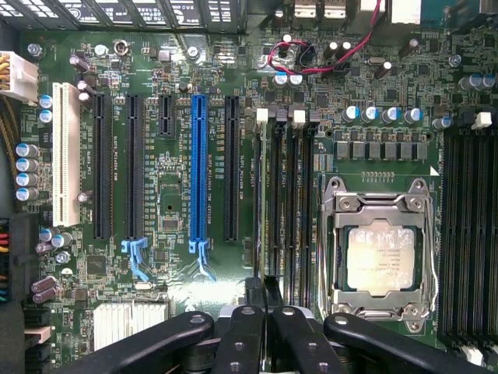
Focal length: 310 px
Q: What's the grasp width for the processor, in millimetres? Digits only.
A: 45
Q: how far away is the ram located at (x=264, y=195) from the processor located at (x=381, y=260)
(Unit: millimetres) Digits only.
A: 86
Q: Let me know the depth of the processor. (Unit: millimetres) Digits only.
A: 196
